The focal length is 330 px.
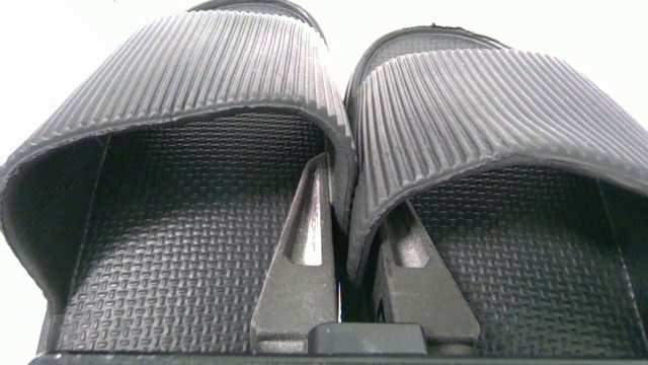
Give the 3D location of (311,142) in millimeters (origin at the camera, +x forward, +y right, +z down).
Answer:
(125, -5, -14)

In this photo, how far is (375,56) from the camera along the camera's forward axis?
0.495ft

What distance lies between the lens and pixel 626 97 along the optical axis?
1.193ft

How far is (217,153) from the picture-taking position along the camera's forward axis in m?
0.121

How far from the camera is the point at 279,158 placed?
0.125 m

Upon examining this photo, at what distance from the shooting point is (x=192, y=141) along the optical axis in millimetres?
119

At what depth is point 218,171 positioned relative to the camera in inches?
4.67

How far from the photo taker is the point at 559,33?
383 mm

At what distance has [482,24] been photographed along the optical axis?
0.433 metres

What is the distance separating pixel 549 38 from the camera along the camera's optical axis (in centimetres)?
39.1

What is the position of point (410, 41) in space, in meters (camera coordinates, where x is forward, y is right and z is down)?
(0.158, 0.041, -0.066)
